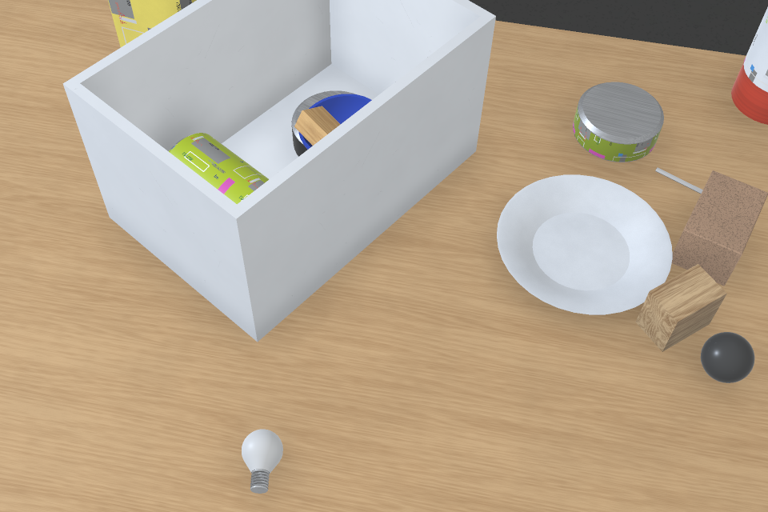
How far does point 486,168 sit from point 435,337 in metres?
0.202

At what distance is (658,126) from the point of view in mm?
913

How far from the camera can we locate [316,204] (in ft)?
2.431

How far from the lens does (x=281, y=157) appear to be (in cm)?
92.0

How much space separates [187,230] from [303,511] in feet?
0.782

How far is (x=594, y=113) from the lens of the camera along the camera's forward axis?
92.0 cm

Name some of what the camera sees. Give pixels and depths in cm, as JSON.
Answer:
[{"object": "bulb", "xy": [262, 457], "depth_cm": 70.8}, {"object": "plate", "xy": [584, 244], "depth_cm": 86.4}]

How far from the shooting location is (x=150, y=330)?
804mm

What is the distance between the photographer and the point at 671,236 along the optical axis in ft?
2.875

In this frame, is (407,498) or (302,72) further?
(302,72)

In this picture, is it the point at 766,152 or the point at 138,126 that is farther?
the point at 766,152

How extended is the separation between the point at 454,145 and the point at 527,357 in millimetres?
218

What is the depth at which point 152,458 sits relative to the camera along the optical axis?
736mm

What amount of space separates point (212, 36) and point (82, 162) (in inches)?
7.75

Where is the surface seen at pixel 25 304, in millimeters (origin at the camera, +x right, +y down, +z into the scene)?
(-314, 42, 817)

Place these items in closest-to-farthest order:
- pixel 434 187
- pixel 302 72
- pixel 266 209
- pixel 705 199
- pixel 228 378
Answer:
pixel 266 209 < pixel 228 378 < pixel 705 199 < pixel 434 187 < pixel 302 72

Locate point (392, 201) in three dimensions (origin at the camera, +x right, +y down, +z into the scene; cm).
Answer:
(0.8, -5.0, 84.8)

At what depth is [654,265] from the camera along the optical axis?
839 mm
